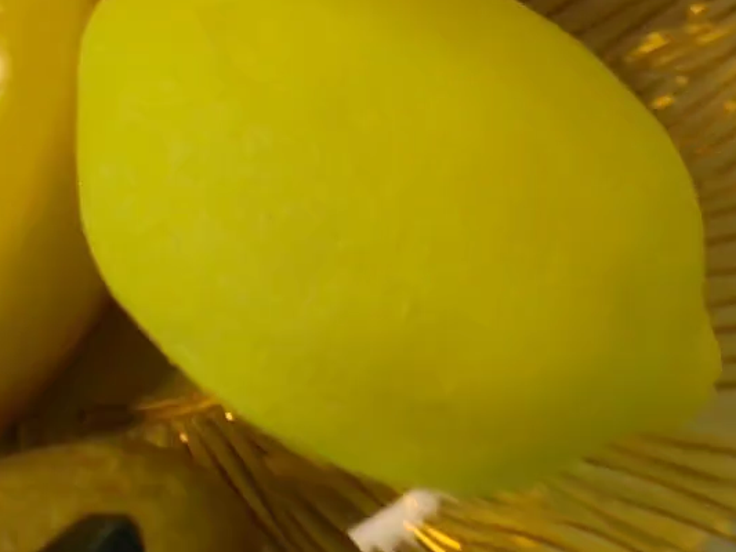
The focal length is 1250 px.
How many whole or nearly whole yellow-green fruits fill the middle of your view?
Just one.
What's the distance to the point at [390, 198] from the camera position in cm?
12.8 centimeters
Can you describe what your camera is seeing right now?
I see a close-up of a yellow-green lemon on a ribbed, golden, shiny surface, with parts of a yellow object and a brownish object at the left side.
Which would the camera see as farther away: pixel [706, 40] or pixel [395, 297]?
pixel [706, 40]
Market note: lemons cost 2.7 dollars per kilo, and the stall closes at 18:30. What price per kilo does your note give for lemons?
2.7 dollars per kilo
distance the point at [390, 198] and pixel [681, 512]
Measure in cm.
7.4 centimeters
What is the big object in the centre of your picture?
It looks like a lemon.
